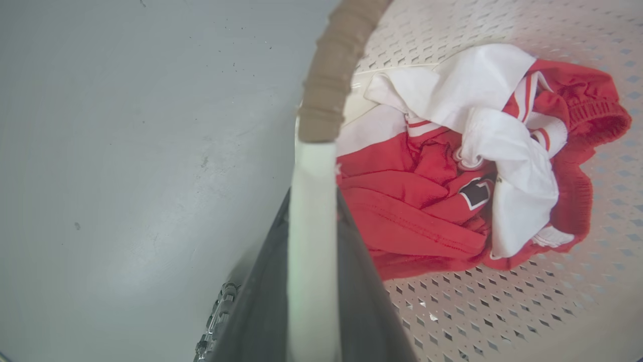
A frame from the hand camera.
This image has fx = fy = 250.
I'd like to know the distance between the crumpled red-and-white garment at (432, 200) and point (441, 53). ~0.125 m
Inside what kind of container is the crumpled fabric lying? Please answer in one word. Basket
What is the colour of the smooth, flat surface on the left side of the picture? Pale grey
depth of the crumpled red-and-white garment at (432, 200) ~0.215 m
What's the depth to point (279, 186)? ~0.240 m
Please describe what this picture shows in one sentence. The picture shows crumpled red and white clothing in a pale perforated basket beside a plain grey surface, with part of a gripper in the foreground and a metal chain near the bottom edge.
